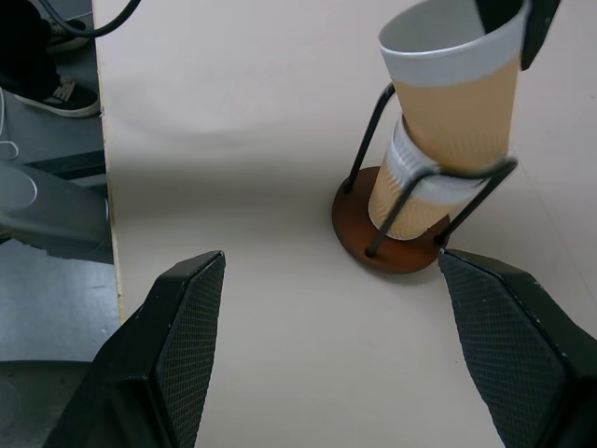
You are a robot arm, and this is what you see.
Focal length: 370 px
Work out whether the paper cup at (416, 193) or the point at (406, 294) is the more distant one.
The point at (406, 294).

